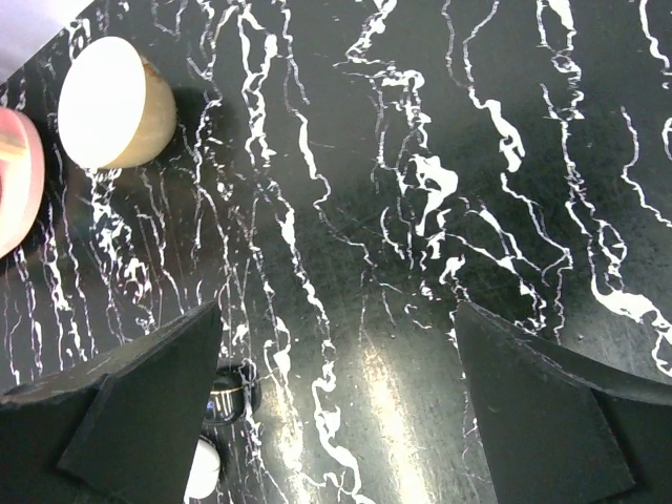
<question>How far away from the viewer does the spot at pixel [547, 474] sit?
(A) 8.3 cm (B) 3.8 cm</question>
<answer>(A) 8.3 cm</answer>
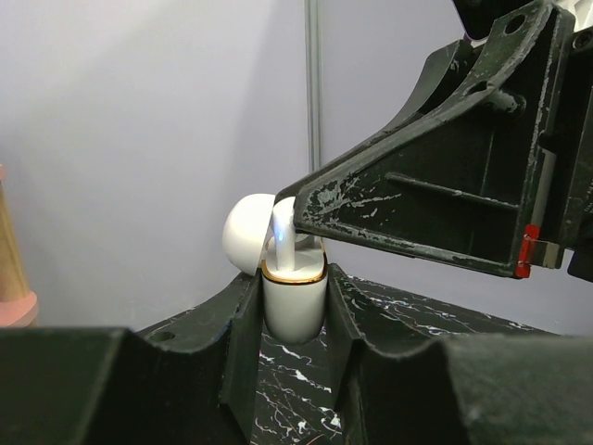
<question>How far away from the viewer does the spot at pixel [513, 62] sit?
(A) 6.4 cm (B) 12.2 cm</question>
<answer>(B) 12.2 cm</answer>
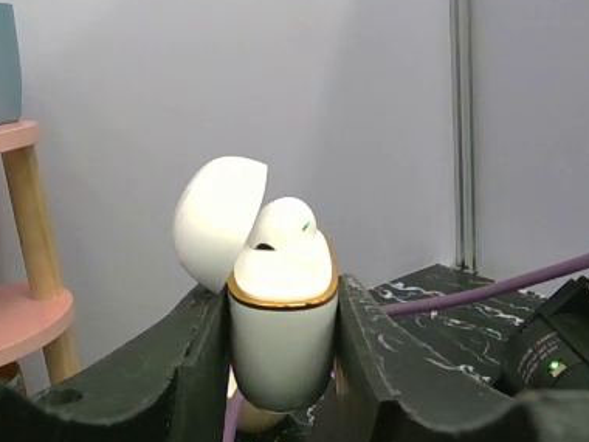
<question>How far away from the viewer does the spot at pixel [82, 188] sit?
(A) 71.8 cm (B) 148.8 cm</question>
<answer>(A) 71.8 cm</answer>
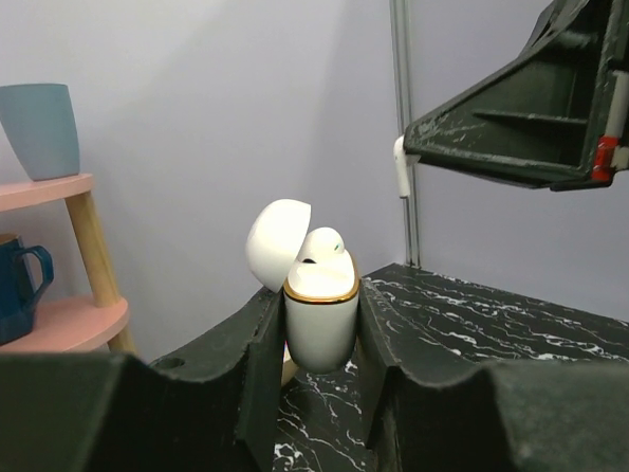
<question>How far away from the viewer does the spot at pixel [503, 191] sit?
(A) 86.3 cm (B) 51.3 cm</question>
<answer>(A) 86.3 cm</answer>
